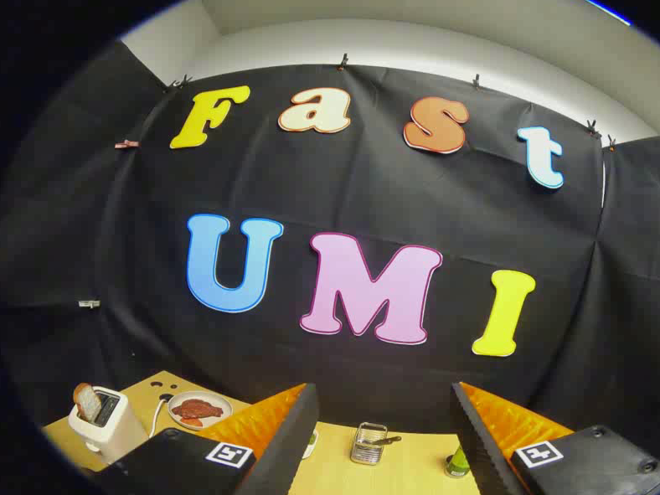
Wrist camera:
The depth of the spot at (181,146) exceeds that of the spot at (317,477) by 0.468 m.
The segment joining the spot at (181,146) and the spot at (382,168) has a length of 0.759 m.
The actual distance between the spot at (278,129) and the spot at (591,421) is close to 1.532 m.
